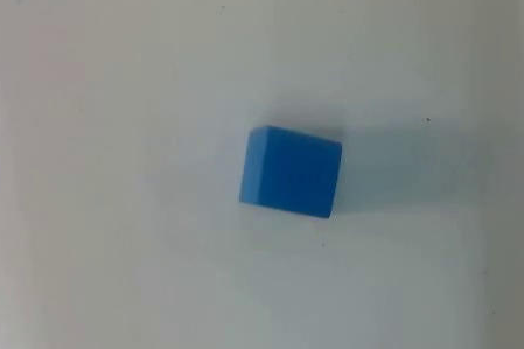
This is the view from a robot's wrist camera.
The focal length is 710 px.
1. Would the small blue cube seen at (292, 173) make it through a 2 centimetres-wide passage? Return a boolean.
False
